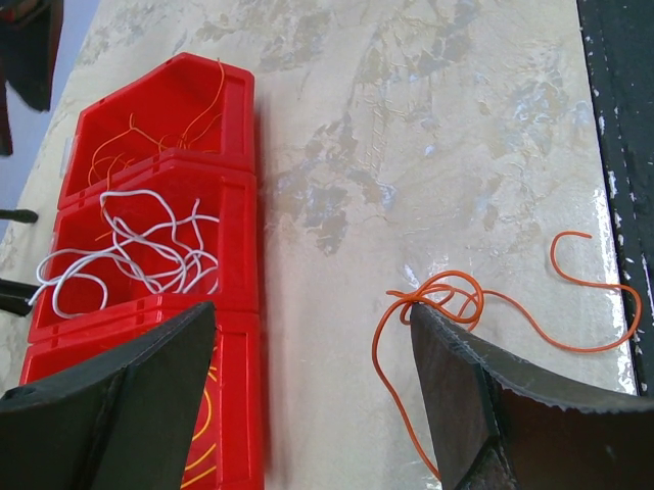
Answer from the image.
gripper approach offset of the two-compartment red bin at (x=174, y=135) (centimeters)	29.8
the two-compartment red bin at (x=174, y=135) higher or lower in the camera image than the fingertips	higher
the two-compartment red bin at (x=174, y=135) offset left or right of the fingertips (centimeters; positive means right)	-16.2
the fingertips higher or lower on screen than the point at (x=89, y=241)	lower
